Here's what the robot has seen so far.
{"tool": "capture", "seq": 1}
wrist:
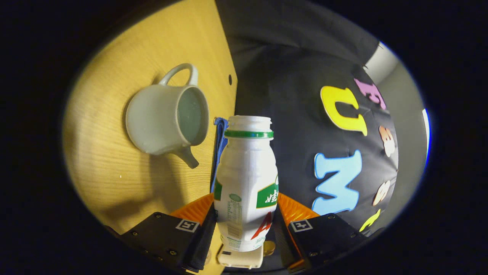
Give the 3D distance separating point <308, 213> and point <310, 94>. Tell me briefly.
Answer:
Roughly 0.626 meters in a straight line.
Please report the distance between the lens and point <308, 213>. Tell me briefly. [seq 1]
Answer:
Point <308, 213> sits about 0.077 meters away.
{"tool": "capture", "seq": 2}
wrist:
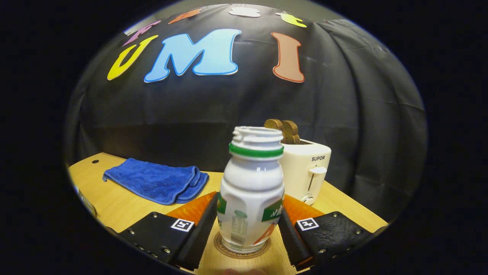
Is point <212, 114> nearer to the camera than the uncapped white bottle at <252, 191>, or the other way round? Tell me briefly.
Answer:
the uncapped white bottle at <252, 191>
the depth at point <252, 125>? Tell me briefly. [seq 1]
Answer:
About 0.083 meters from the camera.
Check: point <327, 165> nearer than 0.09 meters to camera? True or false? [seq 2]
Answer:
False
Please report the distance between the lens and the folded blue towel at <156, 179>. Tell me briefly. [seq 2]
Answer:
It's roughly 0.242 meters from the lens.
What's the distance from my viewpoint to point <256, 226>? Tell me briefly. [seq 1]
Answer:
Estimated at 0.081 meters.
